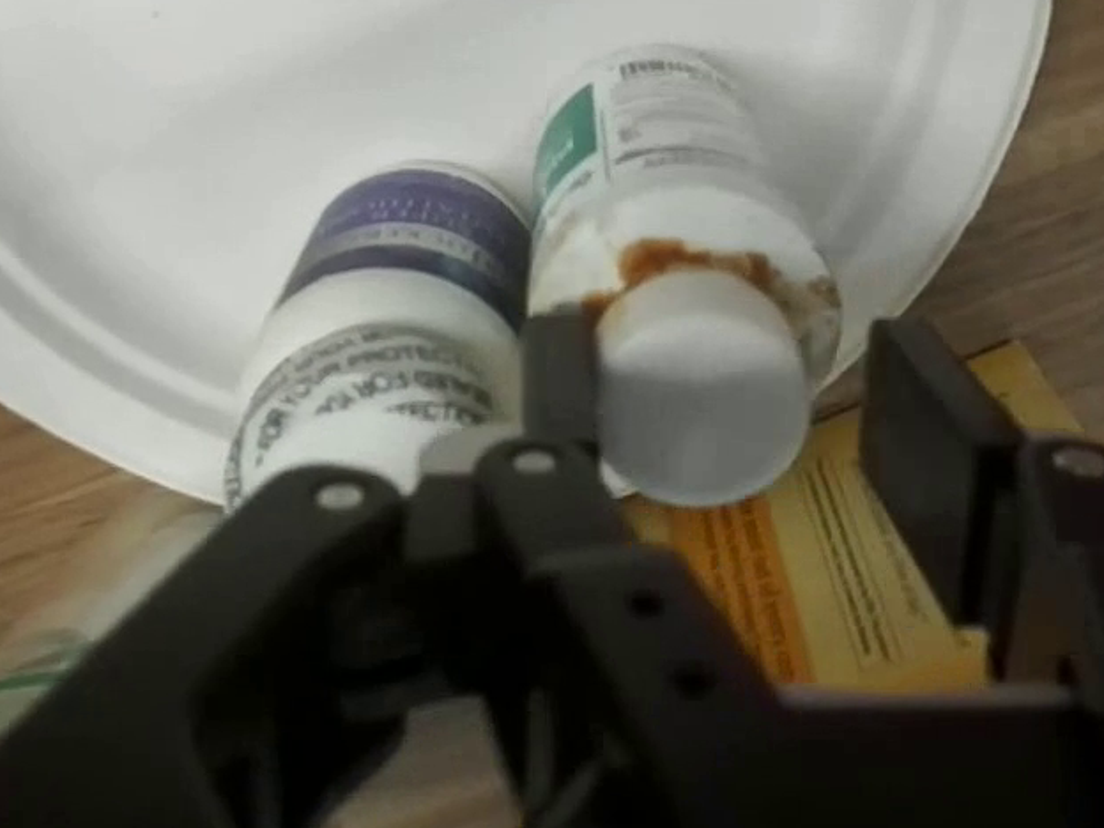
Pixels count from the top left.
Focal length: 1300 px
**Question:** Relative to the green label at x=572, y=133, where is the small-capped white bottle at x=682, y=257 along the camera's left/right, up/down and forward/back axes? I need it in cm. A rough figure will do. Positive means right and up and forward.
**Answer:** [+1, -2, -4]

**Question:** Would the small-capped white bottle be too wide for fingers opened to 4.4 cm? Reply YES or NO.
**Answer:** NO

